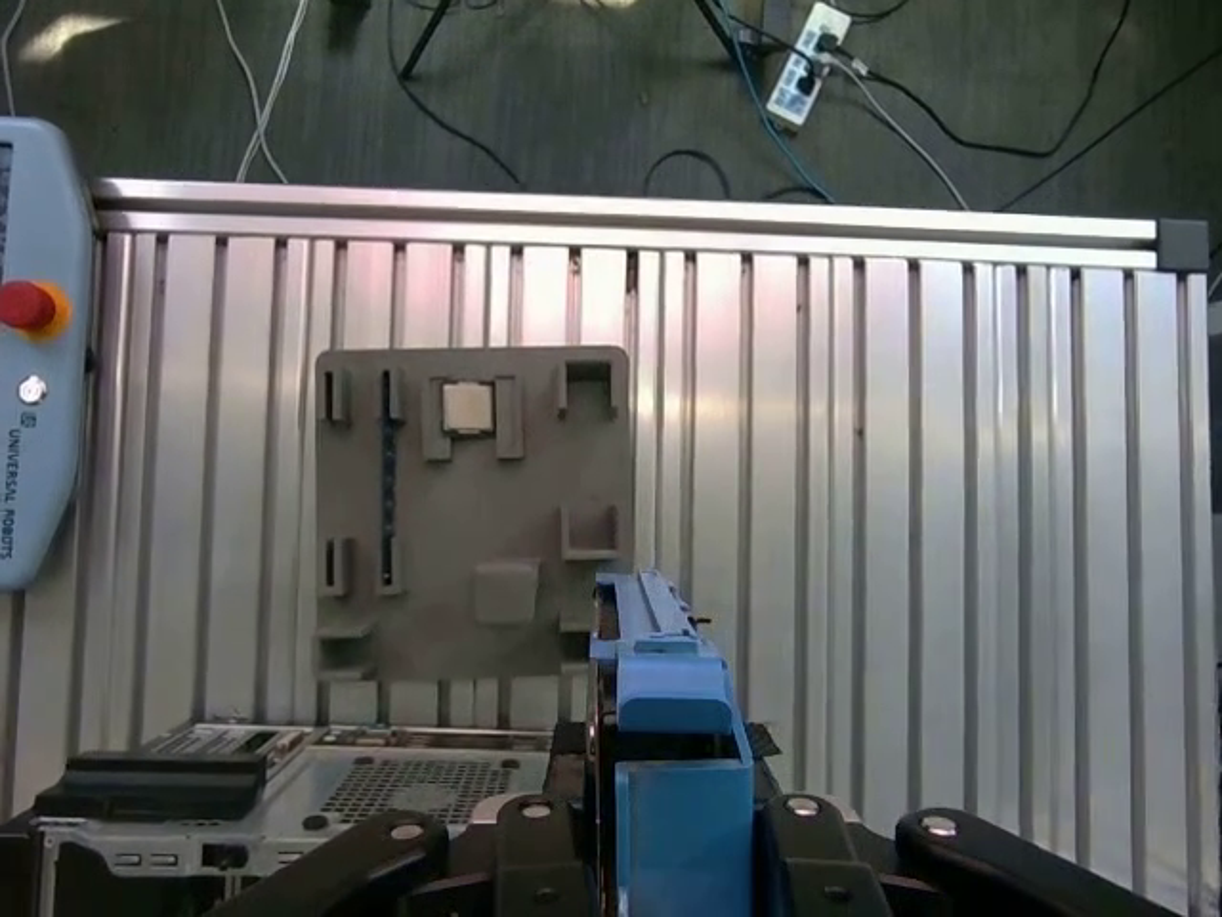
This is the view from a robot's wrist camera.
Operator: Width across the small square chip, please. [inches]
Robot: 1.3 in
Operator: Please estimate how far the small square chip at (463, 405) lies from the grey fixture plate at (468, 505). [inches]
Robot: 2.6 in
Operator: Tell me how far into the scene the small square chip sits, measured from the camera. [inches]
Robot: 19.4 in
